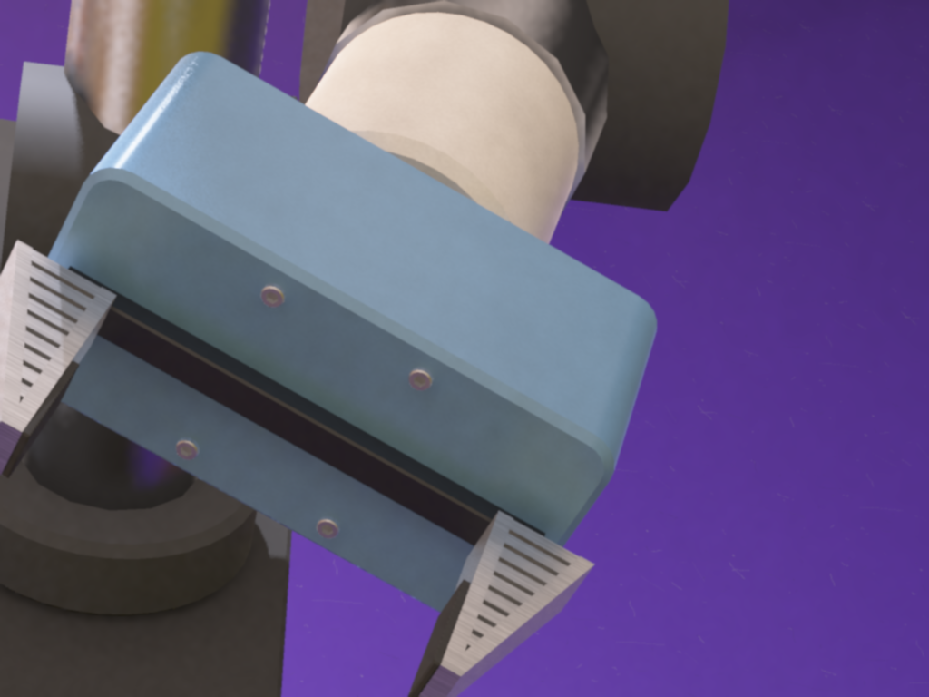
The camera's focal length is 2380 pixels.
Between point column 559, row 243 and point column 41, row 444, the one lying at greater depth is point column 559, row 243.
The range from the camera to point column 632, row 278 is 2838 mm.
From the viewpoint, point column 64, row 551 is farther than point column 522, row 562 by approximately 428 mm.
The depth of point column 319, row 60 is 648 mm.
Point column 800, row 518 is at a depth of 2465 mm.
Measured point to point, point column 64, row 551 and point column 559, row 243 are 2001 mm apart.
